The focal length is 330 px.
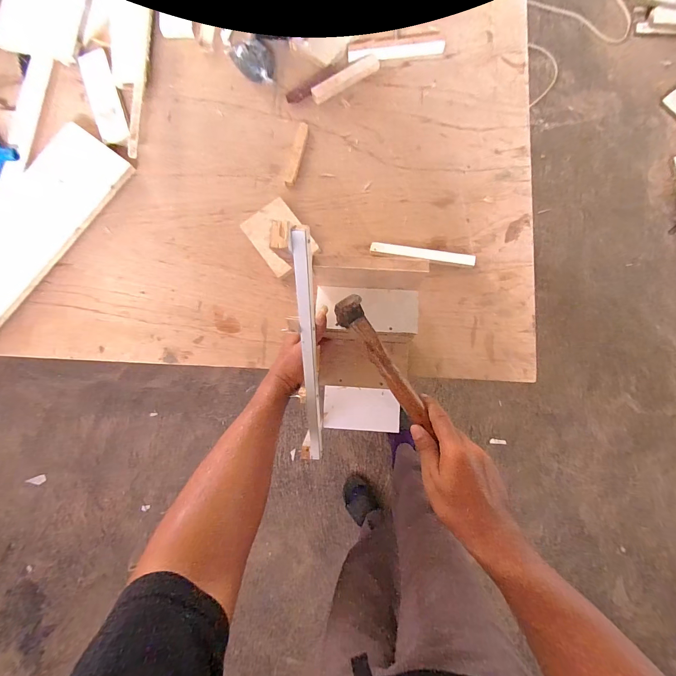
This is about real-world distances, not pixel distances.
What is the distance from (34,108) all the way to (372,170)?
0.670 m

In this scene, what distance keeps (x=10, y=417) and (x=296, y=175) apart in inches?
55.38

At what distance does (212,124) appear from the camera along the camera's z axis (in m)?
0.633

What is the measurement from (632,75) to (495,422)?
1.434 meters

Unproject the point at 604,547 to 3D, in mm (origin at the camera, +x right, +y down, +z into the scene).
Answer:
(894, 704, 1110)

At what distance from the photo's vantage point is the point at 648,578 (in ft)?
3.536

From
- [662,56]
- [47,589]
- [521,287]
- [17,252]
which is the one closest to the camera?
[521,287]

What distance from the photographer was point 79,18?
643 millimetres

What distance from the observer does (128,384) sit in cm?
121.5

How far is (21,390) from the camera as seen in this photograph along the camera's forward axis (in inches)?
47.22

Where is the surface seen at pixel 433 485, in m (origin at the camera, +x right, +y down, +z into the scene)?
(0.107, 0.165, 0.370)

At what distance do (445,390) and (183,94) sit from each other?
43.72 inches

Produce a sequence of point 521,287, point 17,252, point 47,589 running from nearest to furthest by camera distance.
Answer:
point 521,287 → point 17,252 → point 47,589

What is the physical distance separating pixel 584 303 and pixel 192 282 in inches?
52.58

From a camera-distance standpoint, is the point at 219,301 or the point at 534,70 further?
the point at 534,70

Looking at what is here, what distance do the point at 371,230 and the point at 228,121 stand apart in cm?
35.1

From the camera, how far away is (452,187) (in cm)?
59.5

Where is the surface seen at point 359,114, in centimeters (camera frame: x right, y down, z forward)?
(4.1, -41.9, 61.9)

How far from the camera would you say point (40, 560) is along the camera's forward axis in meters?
1.201

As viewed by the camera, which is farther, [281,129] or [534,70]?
[534,70]

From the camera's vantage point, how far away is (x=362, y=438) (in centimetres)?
124.7

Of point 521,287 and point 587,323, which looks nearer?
point 521,287

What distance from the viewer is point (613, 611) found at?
106.0 centimetres
